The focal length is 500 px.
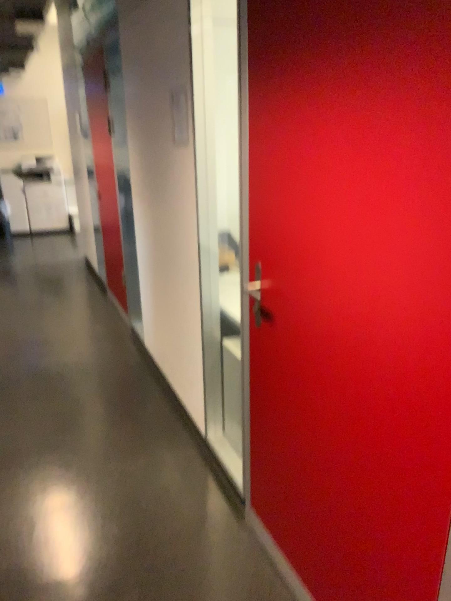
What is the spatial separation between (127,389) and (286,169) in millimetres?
2020

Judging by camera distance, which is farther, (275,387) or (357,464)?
(275,387)

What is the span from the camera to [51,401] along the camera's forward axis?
2.93 metres

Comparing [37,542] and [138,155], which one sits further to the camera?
[138,155]

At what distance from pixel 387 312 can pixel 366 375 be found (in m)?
0.20

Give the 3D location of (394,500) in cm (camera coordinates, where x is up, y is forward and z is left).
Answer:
(-48, 118, -40)

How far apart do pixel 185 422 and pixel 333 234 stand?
173 centimetres

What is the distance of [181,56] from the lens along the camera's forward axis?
6.97 ft

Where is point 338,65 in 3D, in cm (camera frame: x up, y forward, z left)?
(51, 112, -25)

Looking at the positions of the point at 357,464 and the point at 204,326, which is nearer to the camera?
the point at 357,464

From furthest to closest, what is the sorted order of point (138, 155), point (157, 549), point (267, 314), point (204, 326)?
point (138, 155) → point (204, 326) → point (157, 549) → point (267, 314)

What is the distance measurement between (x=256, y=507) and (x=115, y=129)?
2833 millimetres

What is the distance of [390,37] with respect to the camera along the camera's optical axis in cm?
97

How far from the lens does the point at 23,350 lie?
3598mm

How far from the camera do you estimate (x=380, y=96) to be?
1020 millimetres

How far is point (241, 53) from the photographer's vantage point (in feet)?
6.08

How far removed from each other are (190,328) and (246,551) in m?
1.02

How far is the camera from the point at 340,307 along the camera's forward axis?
1.27m

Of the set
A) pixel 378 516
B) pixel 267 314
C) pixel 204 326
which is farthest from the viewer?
pixel 204 326

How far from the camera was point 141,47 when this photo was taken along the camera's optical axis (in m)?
2.49

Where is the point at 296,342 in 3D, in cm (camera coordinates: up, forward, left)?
(-15, 152, -22)

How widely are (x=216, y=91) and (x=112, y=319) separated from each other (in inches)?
98.1

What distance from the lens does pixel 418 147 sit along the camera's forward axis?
94cm
